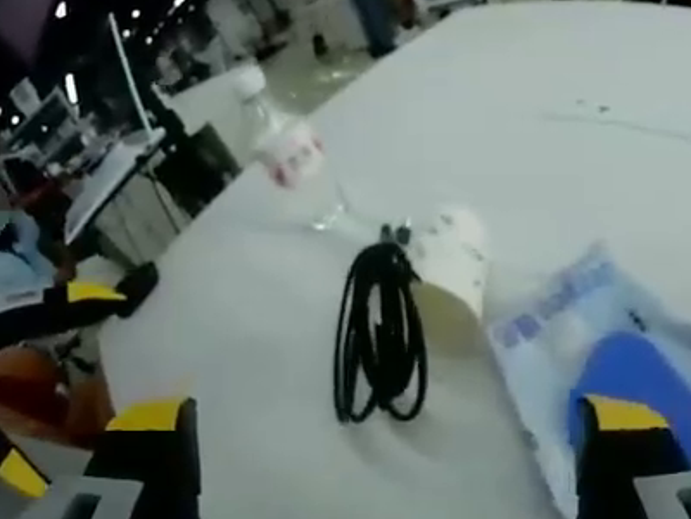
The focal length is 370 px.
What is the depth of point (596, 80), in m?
0.39
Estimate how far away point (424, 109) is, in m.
0.49
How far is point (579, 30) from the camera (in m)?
0.53
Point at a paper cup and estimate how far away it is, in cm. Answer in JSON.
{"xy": [448, 251], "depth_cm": 21.3}
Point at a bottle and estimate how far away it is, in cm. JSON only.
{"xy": [291, 154], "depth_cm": 31.6}
